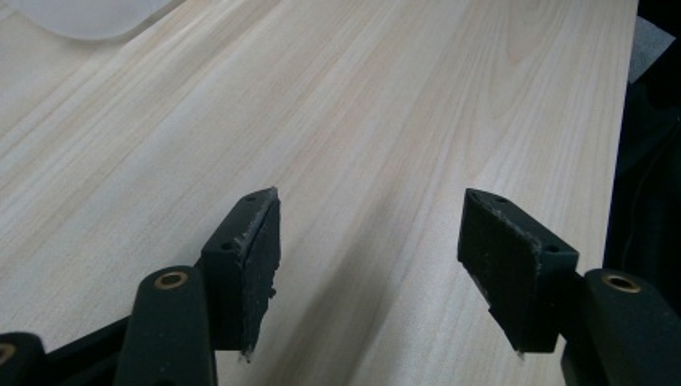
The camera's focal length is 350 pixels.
Depth estimate for the point at 646,222, please. [cm]
=> approximately 20.8 centimetres
So how much further back is the point at 439,86 than the point at 65,45, then in cm?
=> approximately 3.5 centimetres
I'd like the distance from the camera to the point at 90,118. [cm]
=> approximately 12.7 centimetres
Estimate how far from the lens the point at 397,348 is. [cm]
=> approximately 11.9 centimetres
